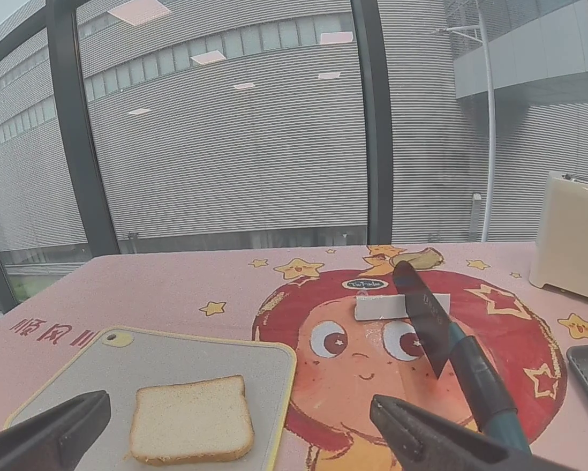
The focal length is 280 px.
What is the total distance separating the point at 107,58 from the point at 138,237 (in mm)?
1019

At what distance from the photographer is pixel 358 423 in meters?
0.19

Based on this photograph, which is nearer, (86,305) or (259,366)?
(259,366)

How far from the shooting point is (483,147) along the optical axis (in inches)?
45.46

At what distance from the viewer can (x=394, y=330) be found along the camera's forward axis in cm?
30.2

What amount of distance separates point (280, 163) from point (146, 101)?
0.75m

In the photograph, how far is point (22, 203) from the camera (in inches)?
54.96

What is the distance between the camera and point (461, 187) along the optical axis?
1216 mm

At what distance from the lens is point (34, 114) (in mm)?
1200

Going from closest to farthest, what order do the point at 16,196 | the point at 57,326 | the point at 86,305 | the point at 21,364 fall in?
the point at 21,364, the point at 57,326, the point at 86,305, the point at 16,196

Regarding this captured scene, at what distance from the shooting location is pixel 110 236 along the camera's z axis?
1.39 metres

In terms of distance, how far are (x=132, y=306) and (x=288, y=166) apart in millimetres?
1030

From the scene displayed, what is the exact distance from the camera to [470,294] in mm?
362

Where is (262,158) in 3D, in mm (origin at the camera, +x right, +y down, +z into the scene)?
(-141, -360, 1276)

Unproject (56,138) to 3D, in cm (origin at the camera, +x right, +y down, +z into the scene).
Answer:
(-137.6, -62.5, 124.8)

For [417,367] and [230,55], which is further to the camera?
[230,55]

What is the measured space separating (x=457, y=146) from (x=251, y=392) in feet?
4.35

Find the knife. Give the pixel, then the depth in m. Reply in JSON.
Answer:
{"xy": [458, 344], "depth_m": 0.187}
